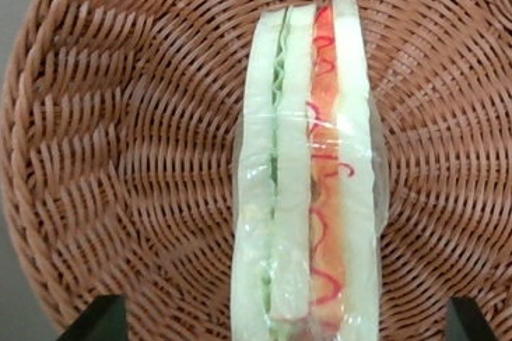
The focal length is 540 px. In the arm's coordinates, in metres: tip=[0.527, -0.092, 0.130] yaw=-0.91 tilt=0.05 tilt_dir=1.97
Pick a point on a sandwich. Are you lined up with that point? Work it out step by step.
Sandwich: pixel (305, 208)
Spot straight below the gripper: (293, 296)
Gap right in the picture ≈ 0.003 m
Gap up in the picture ≈ 0.023 m
Picture right, in the arm's axes = (cos(yaw), sin(yaw)) = (cos(-0.91), sin(-0.91)) = (0.614, -0.790)
Picture up, in the arm's axes = (-sin(yaw), cos(yaw)) = (0.790, 0.614)
Move = gap right × picture right + gap up × picture up = 0.003 × (0.614, -0.790) + 0.023 × (0.790, 0.614) = (0.020, 0.012) m
Goal = tip + move = (0.527, -0.092) + (0.020, 0.012) = (0.547, -0.080) m
Length of the move = √(0.020² + 0.012²) = 0.023 m
Lined up (within 0.02 m)? 0.023 ≥ 0.02, so no
